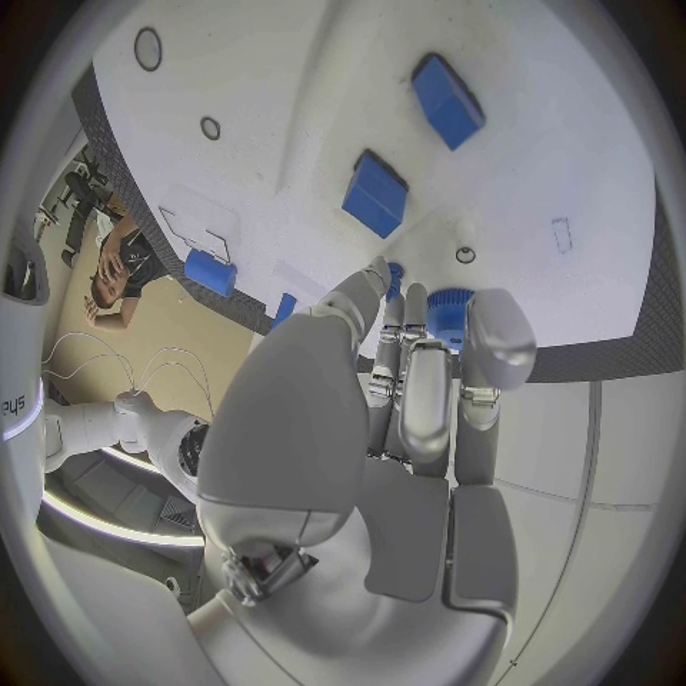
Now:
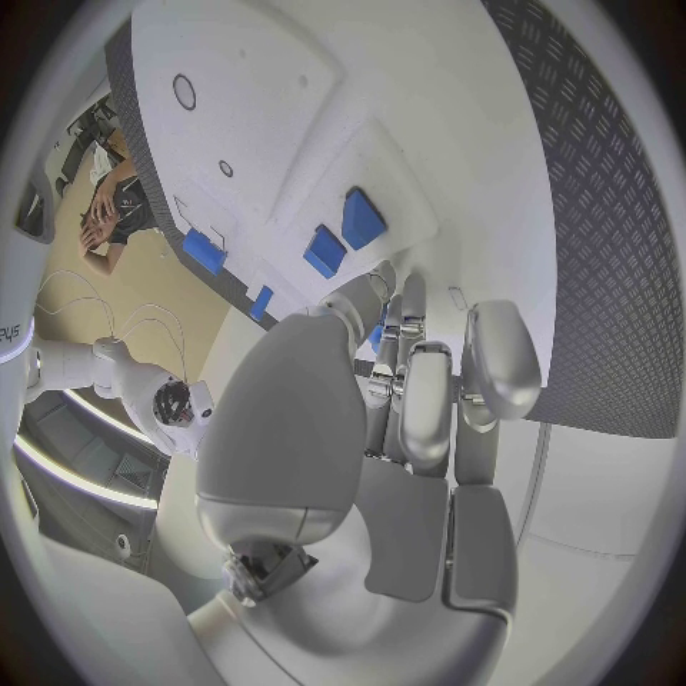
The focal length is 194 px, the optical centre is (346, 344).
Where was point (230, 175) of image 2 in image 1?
[217, 136]
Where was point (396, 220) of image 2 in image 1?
[490, 112]
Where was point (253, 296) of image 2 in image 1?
[273, 312]
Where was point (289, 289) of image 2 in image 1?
[315, 289]
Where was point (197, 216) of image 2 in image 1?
[191, 226]
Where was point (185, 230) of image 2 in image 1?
[185, 255]
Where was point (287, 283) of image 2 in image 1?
[312, 282]
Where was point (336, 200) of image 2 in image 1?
[388, 99]
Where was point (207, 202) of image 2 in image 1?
[199, 202]
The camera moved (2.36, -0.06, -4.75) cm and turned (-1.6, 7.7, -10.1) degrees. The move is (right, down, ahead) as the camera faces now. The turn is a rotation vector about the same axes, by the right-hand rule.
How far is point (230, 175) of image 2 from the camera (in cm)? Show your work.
Same point in image 1: (217, 136)
Lens distortion: too large to triangulate
Depth ≈ 10.1 cm
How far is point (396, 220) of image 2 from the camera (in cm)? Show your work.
Same point in image 1: (490, 112)
Lens distortion: too large to triangulate
Depth ≈ 8.4 cm
